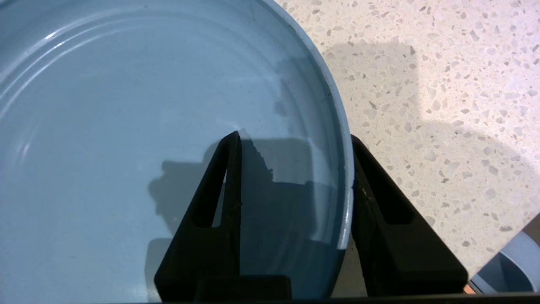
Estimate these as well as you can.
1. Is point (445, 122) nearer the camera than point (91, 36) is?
Yes
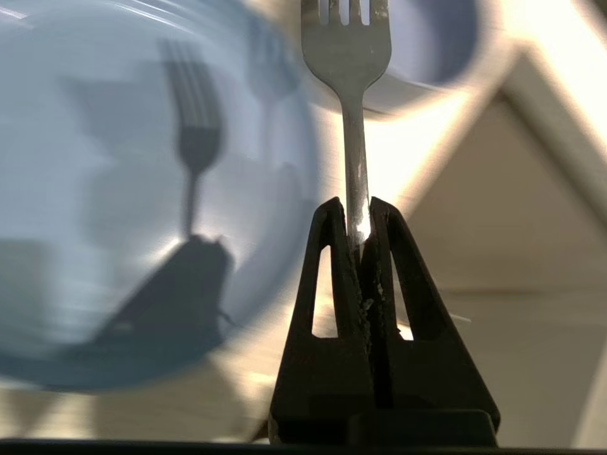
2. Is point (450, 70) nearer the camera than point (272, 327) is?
No
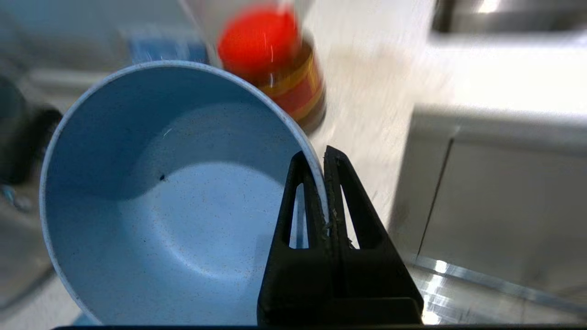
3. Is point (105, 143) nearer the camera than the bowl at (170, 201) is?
Yes
